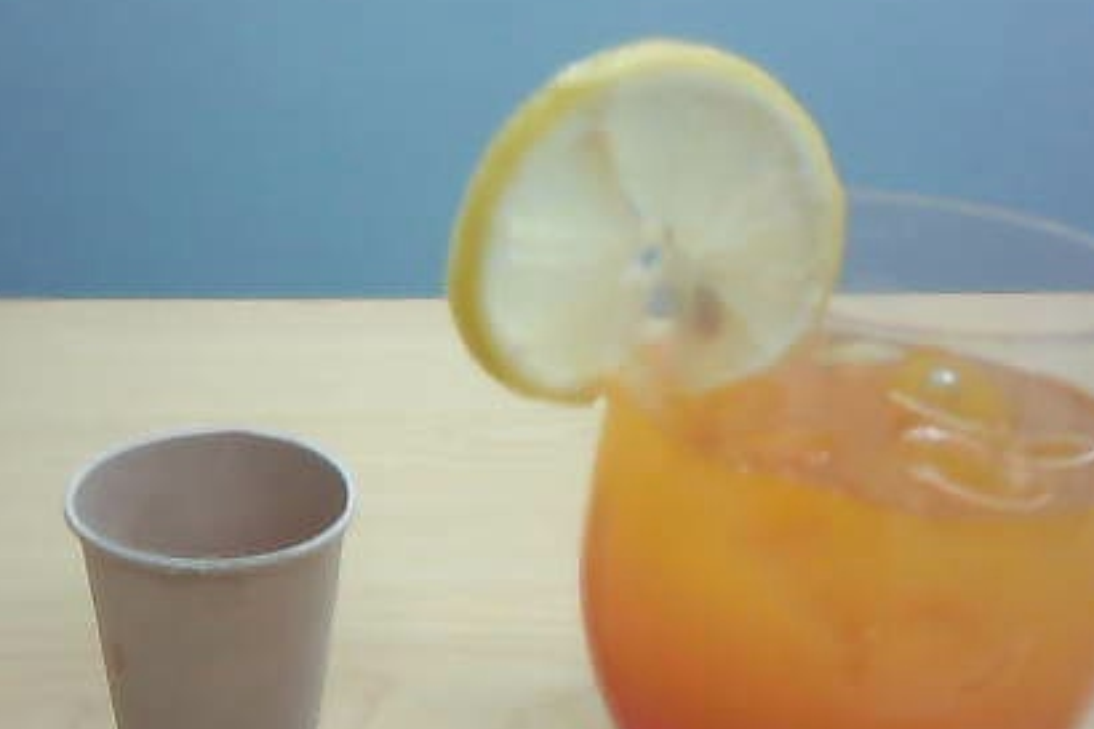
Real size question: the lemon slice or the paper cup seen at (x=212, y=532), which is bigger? the paper cup
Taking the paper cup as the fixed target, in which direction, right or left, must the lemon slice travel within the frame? left
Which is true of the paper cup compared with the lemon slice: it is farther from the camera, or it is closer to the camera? farther
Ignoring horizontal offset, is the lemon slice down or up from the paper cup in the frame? up
